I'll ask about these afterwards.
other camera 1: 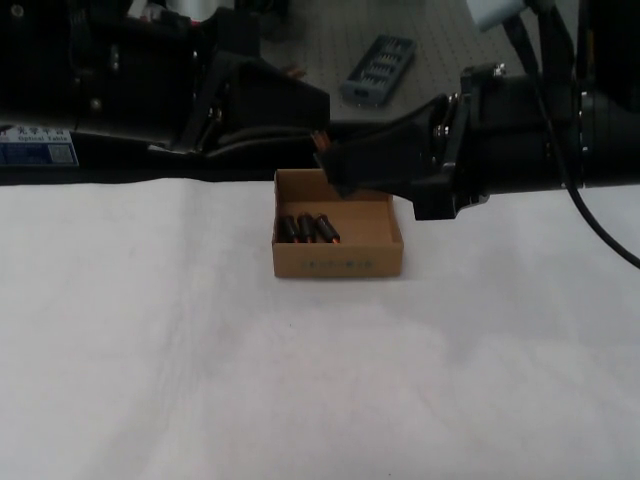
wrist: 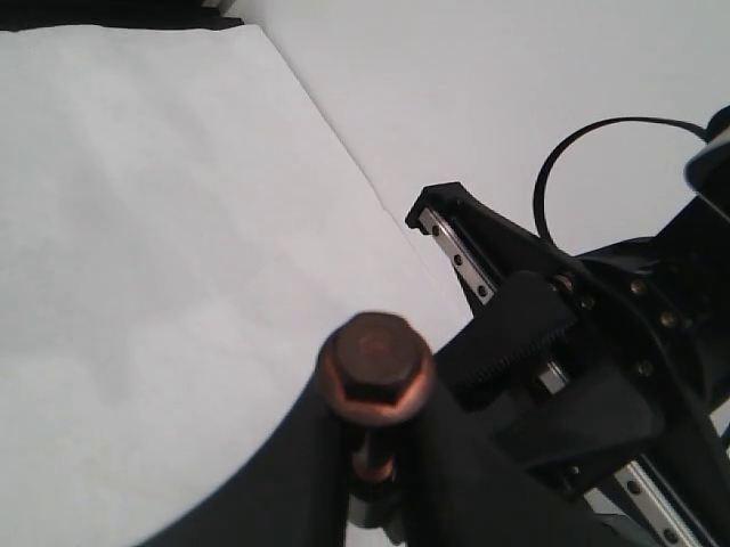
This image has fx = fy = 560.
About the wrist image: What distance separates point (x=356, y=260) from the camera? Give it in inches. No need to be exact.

28 in

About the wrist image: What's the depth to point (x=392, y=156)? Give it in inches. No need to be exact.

32 in

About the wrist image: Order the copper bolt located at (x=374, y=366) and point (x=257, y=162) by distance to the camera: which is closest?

the copper bolt located at (x=374, y=366)

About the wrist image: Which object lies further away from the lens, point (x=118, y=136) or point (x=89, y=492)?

point (x=118, y=136)

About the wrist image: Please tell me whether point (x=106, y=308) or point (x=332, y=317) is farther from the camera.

point (x=332, y=317)

